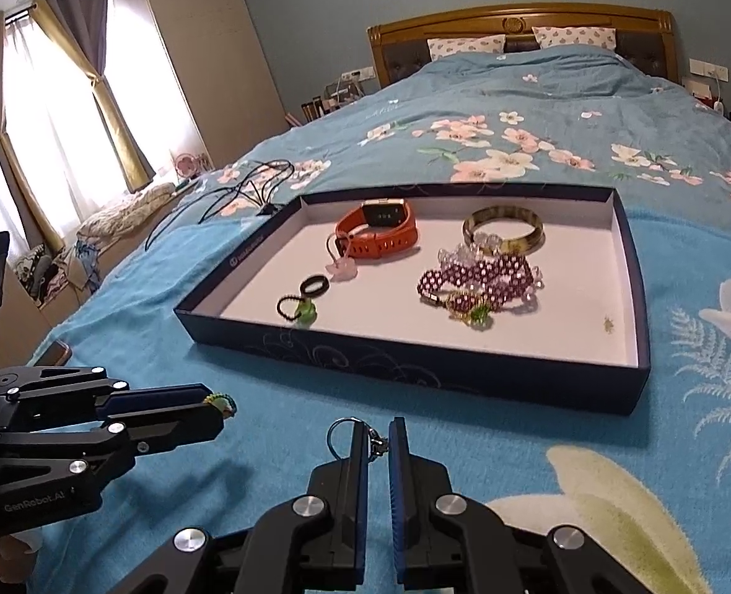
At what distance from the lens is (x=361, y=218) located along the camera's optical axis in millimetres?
334

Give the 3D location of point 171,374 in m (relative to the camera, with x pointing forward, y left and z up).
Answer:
(0.254, 0.146, -0.054)

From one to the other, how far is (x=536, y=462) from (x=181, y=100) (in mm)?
2707

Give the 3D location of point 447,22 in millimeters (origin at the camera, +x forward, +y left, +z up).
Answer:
(1746, -451, 1607)

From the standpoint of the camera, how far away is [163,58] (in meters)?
1.880

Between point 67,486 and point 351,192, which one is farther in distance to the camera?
point 351,192

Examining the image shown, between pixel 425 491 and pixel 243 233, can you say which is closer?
pixel 425 491

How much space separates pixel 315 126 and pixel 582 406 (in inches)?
54.81

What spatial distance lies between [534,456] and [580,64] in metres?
1.845

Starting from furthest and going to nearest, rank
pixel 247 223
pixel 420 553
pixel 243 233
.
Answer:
pixel 247 223
pixel 243 233
pixel 420 553

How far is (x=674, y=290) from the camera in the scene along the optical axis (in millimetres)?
182

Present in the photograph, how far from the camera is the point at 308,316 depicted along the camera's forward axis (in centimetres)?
25.2

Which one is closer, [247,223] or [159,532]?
[159,532]

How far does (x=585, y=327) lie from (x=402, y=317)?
0.109 m

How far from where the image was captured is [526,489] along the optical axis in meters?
0.128

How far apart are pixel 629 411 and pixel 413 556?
0.128m

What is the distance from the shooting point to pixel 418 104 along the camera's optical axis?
3.216ft

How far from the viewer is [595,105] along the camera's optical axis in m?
0.908

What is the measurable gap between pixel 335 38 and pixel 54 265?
2.260 m

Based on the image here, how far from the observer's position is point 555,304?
204 millimetres

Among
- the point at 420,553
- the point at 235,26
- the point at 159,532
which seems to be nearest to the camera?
the point at 420,553

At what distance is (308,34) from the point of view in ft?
7.384

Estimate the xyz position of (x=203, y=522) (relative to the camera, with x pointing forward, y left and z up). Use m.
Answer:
(0.151, 0.081, -0.108)
